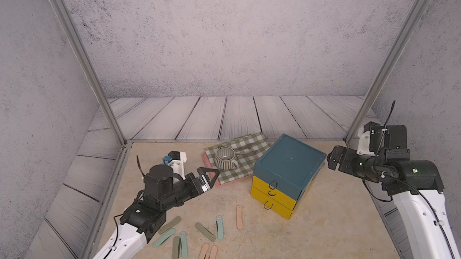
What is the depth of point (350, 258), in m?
0.851
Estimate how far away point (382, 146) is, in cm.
51.1
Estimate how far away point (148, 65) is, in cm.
96.4
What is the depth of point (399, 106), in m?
0.914
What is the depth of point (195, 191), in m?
0.646
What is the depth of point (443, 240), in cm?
39.6
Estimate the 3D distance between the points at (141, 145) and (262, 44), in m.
0.754
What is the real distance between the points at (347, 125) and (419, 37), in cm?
46.3
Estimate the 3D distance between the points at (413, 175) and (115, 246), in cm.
58.4
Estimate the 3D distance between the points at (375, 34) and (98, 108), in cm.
115.8
